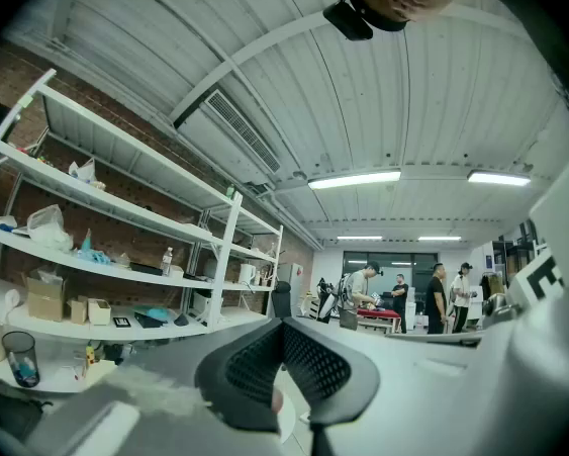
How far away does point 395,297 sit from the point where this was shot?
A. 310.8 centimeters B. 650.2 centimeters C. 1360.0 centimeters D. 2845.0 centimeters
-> A
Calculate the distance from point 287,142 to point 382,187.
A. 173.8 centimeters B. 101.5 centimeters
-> A
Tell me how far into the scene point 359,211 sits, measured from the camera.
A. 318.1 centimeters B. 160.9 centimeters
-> A
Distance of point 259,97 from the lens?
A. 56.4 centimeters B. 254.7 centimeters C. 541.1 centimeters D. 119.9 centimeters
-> D
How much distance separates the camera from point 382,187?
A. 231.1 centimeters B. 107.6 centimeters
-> A
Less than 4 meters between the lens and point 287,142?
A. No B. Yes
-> B
